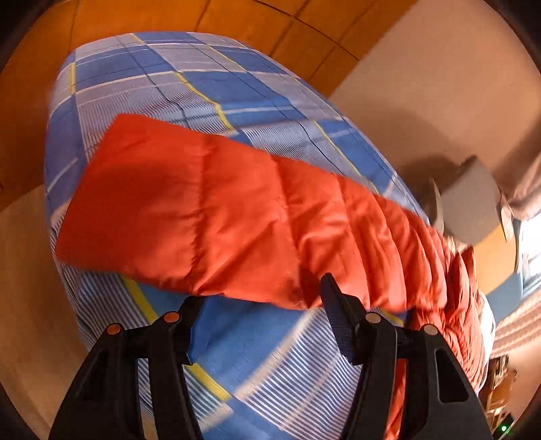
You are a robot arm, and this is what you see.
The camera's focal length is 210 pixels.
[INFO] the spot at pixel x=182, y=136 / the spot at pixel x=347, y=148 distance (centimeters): 26
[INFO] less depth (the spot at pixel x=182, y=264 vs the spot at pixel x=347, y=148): spot at pixel x=182, y=264
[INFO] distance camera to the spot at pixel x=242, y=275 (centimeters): 10
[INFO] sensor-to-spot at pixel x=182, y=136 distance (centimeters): 12
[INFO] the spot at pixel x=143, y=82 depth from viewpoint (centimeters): 17
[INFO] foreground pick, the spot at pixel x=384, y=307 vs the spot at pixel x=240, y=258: spot at pixel x=240, y=258
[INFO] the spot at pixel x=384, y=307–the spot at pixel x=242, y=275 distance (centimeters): 12
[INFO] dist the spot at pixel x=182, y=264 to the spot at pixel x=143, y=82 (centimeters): 24
